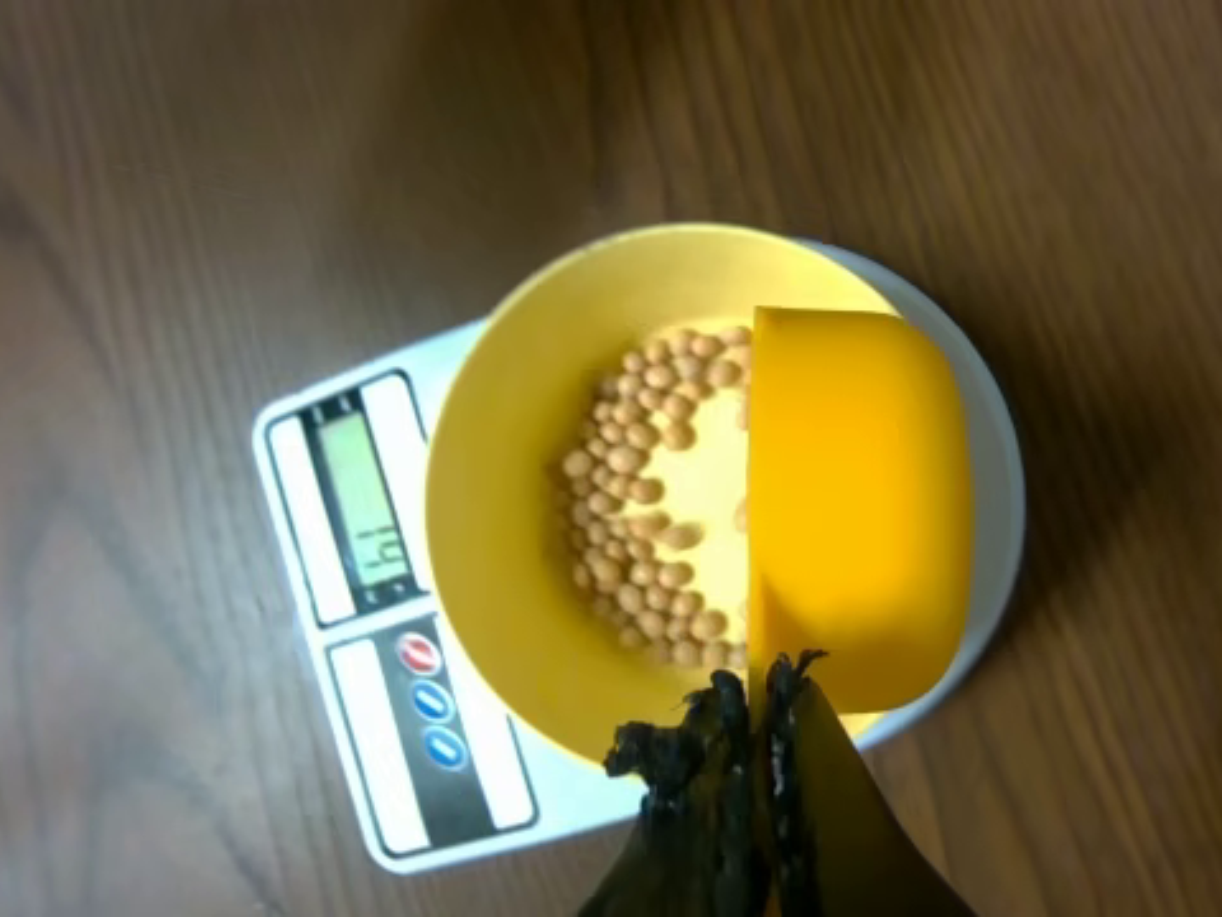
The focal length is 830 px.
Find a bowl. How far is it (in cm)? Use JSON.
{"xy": [658, 278], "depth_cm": 19.1}
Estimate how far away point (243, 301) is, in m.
0.280
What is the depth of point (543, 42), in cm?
27.1
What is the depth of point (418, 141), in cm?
27.5
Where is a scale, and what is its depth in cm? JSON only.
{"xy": [472, 790], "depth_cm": 24.4}
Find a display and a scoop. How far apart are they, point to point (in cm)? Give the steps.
Display: pixel (347, 441), depth: about 25.4 cm
Scoop: pixel (856, 459), depth: about 11.5 cm
Offset across the image: about 13.6 cm
Depth offset = 25.4 - 11.5 = 13.9 cm
Straight-line distance = sqrt(offset across the image^2 + depth offset^2) = sqrt(13.6^2 + 13.9^2) = 19.4 cm
